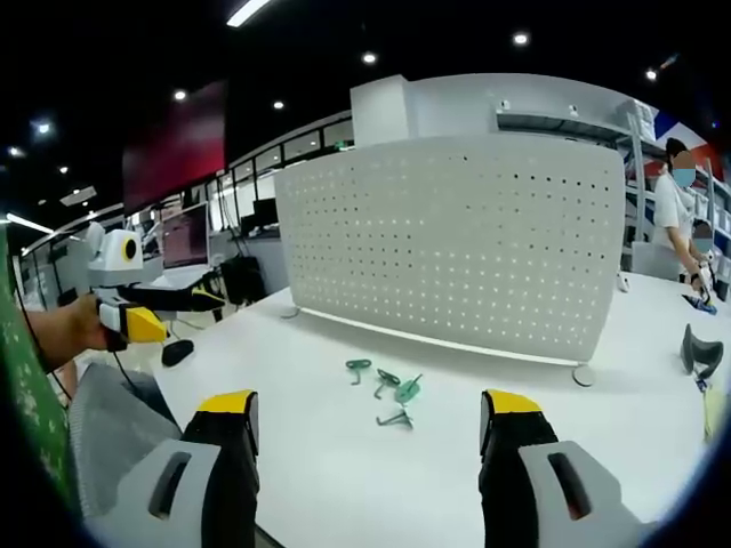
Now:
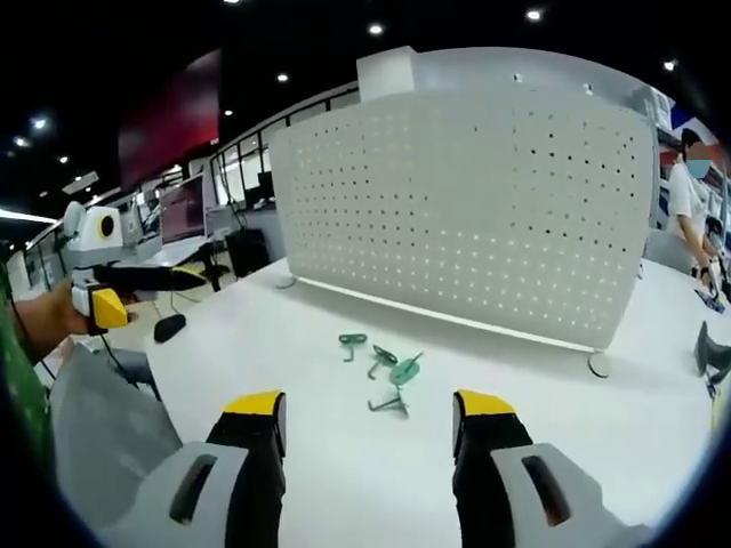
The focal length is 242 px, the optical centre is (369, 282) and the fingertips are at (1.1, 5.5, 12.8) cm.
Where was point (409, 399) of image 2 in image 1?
[413, 414]
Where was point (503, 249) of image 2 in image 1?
[490, 280]
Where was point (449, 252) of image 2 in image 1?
[443, 285]
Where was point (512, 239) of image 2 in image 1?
[498, 271]
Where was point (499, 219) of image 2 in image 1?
[486, 254]
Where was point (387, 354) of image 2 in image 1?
[391, 376]
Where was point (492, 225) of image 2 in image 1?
[481, 260]
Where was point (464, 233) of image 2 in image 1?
[456, 268]
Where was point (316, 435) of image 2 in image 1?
[330, 450]
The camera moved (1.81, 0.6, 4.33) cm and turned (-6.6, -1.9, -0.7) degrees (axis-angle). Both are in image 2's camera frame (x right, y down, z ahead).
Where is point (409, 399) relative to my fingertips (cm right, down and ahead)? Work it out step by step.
Match in image 1: (413, 414)
Lens distortion: too large to triangulate
Depth by eye ~ 26.6 cm
Right of the camera ~ 4.8 cm
Down from the camera ~ 14.2 cm
From the fingertips = (right, down, depth) - fingertips = (4.8, 14.2, 26.6) - (1.1, 5.5, 12.8) = (3.7, 8.7, 13.8) cm
Between the fingers? no
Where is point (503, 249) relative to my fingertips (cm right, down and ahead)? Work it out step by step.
Match in image 1: (490, 280)
Lens distortion: too large to triangulate
Depth by eye ~ 30.0 cm
Right of the camera ~ 18.7 cm
Down from the camera ~ -4.7 cm
From the fingertips = (right, down, depth) - fingertips = (18.7, -4.7, 30.0) - (1.1, 5.5, 12.8) = (17.6, -10.2, 17.2) cm
Between the fingers? no
